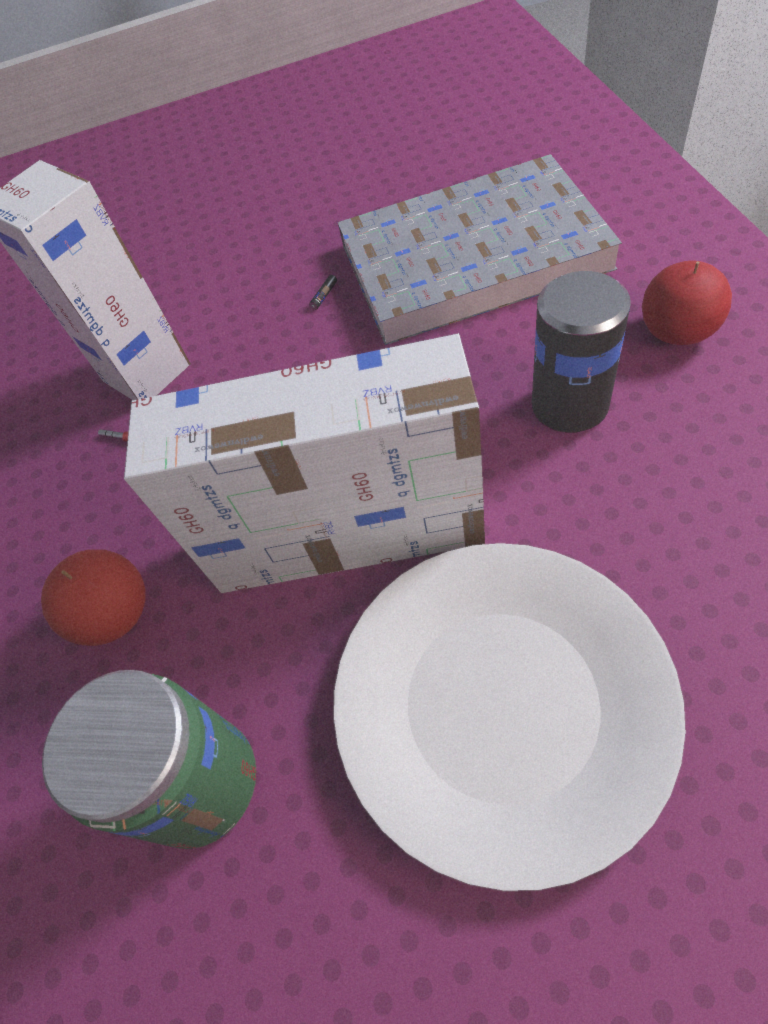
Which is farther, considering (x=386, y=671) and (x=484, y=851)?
(x=386, y=671)

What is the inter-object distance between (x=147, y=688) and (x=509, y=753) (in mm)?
236

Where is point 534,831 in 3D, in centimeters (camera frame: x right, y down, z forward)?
(9.3, 19.8, 41.6)

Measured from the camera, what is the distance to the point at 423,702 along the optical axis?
18.64 inches

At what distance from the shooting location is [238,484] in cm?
42.6

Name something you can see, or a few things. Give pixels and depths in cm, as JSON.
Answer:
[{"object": "can", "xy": [577, 349], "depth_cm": 49.1}, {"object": "book", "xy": [474, 247], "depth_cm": 67.4}]

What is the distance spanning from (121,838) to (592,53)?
2027 mm

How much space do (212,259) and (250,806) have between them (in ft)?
1.963

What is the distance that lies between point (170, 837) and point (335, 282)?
1.798 feet

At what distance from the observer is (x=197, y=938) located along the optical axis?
0.422m

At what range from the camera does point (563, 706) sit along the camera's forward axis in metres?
0.458

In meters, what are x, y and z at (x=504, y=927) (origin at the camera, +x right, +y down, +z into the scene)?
(0.072, 0.248, 0.401)

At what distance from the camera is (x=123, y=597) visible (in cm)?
50.2

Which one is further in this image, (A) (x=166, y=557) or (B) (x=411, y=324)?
(B) (x=411, y=324)

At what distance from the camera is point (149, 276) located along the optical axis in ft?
2.561

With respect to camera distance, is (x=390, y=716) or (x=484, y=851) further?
(x=390, y=716)

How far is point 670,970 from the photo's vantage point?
0.379 meters

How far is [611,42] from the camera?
1.639 m
